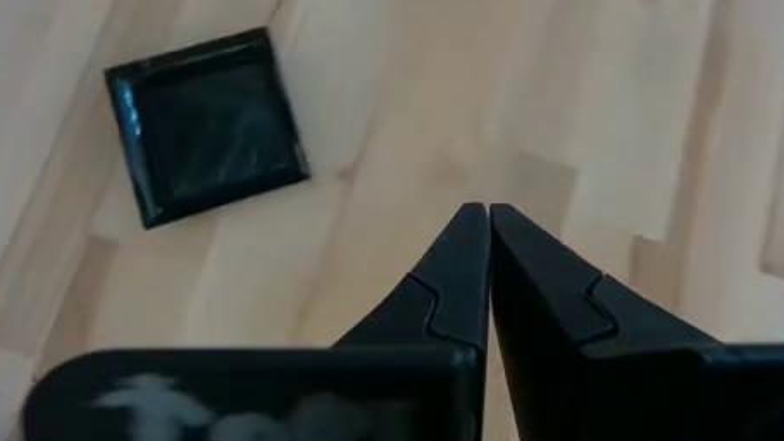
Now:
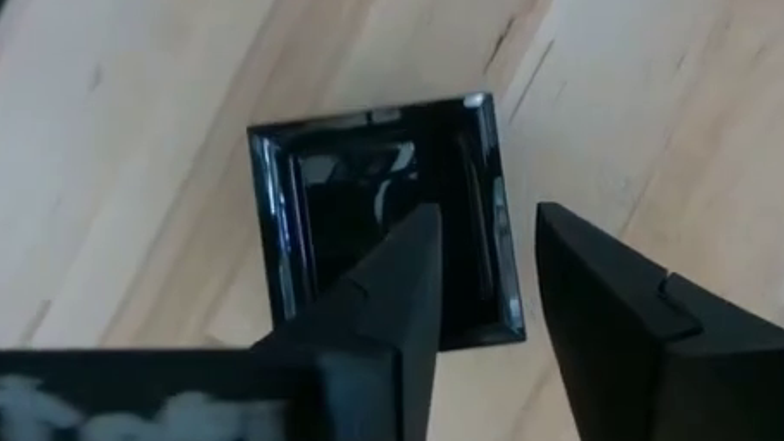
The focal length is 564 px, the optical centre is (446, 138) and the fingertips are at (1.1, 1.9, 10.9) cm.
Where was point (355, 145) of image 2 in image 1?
[188, 77]
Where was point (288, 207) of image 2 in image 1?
[142, 129]
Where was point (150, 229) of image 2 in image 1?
[36, 164]
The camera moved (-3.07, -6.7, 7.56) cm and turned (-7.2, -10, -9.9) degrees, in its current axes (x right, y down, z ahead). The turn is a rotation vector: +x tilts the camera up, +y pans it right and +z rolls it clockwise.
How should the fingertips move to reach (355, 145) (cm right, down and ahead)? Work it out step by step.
Same point in image 1: (188, 77)
Lens distortion: small
With the camera's turn undone = (188, 77) rotated by (7.2, 10, 9.9) degrees = (314, -24)
Disparity in y = -24 − 145 = -169 px
Pixels from centre = -24 − 138 = -162 px
Depth = (focal length × move down − pixels from centre × move ahead) / disparity = (564 × (-6.7) − (-162) × 7.56) / (-169) = (-3778.8 − (-1224.72)) / (-169) = -2554.08 / (-169) = 15.1 cm
Right of the camera = (x − centre x) × depth / focal length = (355 − 446) × 15.1 / 564 = -2.4 cm
Down from the camera = (y − centre y) × depth / focal length = (145 − 138) × 15.1 / 564 = 0.2 cm
From the fingertips = (right, down, depth) − fingertips = (-2.4, 0.2, 15.1) − (1.1, 1.9, 10.9) = (-3.5, -1.7, 4.2) cm
Between the fingers? no
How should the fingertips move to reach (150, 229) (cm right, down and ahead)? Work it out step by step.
Same point in image 1: (36, 164)
Lens distortion: small
With the camera's turn undone = (36, 164) rotated by (7.2, 10, 9.9) degrees = (175, 38)
Disparity in y = 38 − 229 = -191 px
Pixels from centre = 38 − 138 = -100 px
Depth = (focal length × move down − pixels from centre × move ahead) / disparity = (564 × (-6.7) − (-100) × 7.56) / (-191) = (-3778.8 − (-756)) / (-191) = -3022.8 / (-191) = 15.8 cm
Right of the camera = (x − centre x) × depth / focal length = (150 − 446) × 15.8 / 564 = -8.3 cm
Down from the camera = (y − centre y) × depth / focal length = (229 − 138) × 15.8 / 564 = 2.5 cm
From the fingertips = (right, down, depth) − fingertips = (-8.3, 2.5, 15.8) − (1.1, 1.9, 10.9) = (-9.4, 0.6, 4.9) cm
Between the fingers? no
